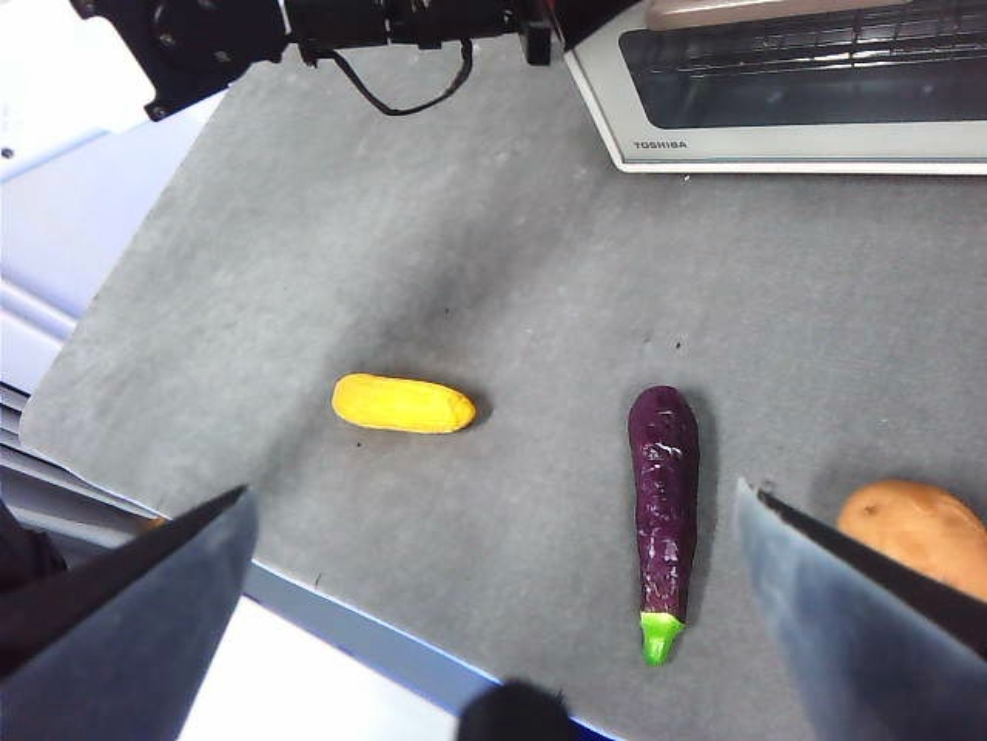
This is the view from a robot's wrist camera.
To get my fingers lined up with the brownish-orange potato at pixel (910, 521), which way and how far do I move sideways? [inches] Number only. Use signs: + is right.
Answer: +8
fingers to the eggplant at pixel (663, 428) how far
[inches] Number only.
Answer: 12
Along the gripper's forward direction, how far do the fingertips have left to the brownish-orange potato at pixel (910, 521)? [inches] Number only.
Answer: 7
